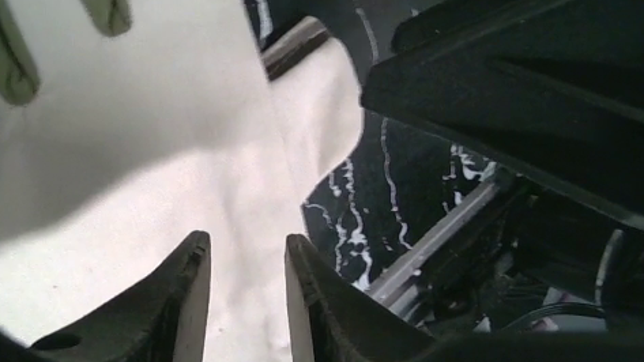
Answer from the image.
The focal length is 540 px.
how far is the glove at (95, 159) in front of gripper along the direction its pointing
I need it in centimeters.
2.9 cm in the pointing direction.

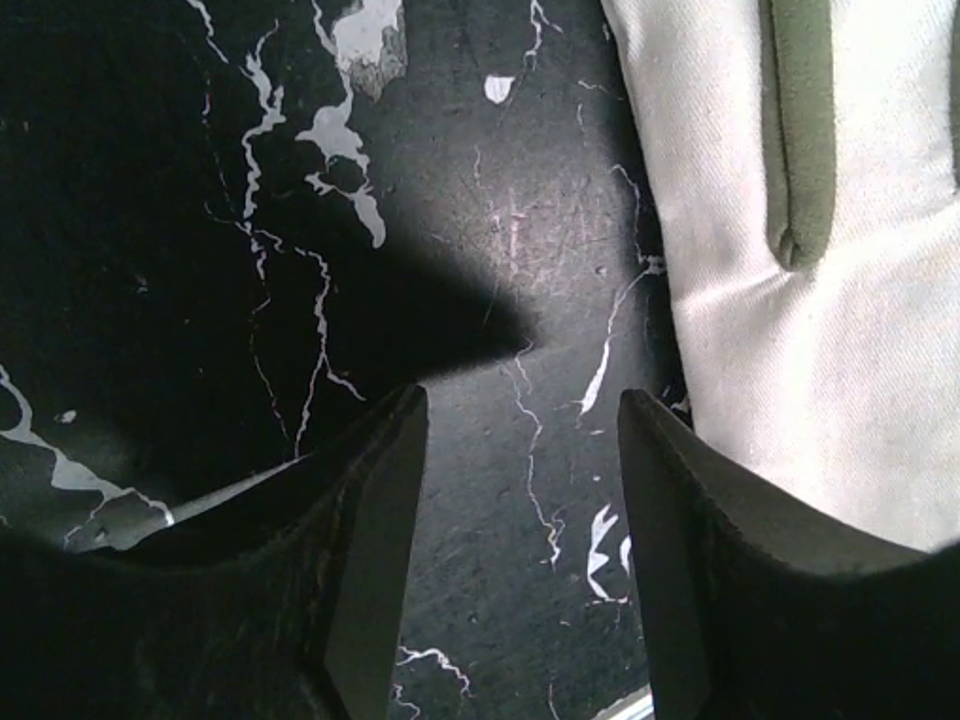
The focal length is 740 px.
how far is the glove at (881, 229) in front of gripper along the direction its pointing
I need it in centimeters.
4.9 cm in the pointing direction.

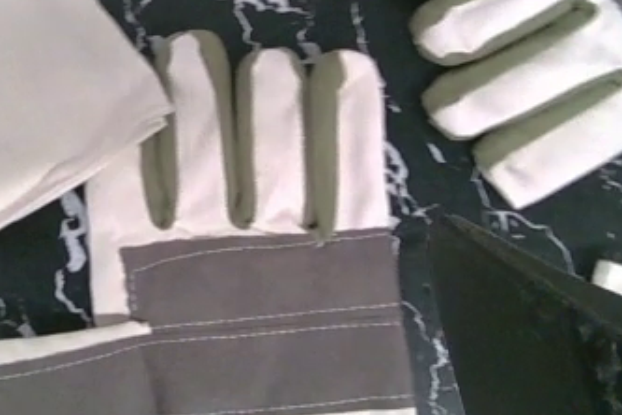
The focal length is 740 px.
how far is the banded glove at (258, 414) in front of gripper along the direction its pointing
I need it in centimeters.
2.7 cm in the pointing direction.

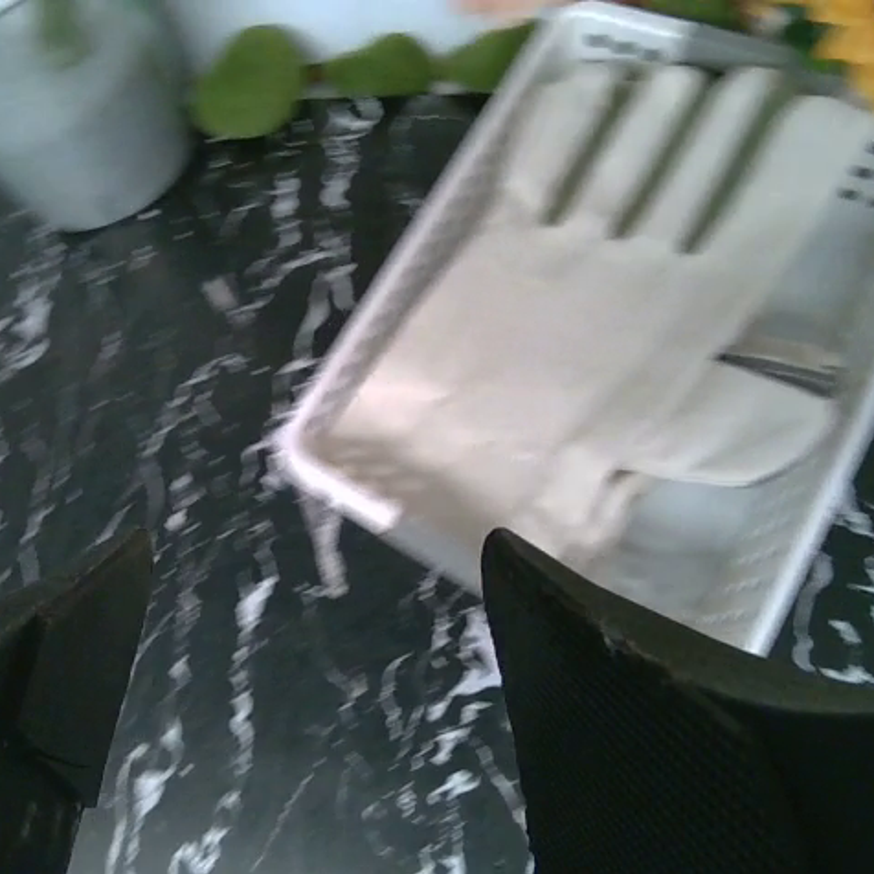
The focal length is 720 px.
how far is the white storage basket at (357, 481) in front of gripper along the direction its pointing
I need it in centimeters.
12.4 cm in the pointing direction.

